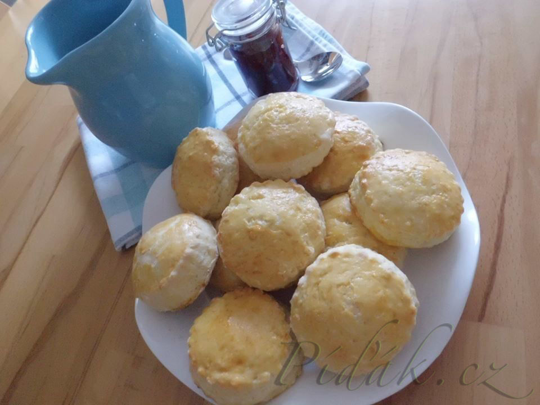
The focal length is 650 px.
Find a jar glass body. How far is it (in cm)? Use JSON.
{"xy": [264, 58], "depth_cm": 51.5}
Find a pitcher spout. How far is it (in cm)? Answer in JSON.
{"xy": [40, 62], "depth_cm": 43.5}
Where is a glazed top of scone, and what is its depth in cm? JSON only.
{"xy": [406, 196], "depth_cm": 40.3}
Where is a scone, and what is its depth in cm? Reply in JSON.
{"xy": [354, 309], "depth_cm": 38.0}
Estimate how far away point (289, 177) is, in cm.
44.7
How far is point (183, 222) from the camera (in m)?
0.437
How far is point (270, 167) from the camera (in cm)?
44.0
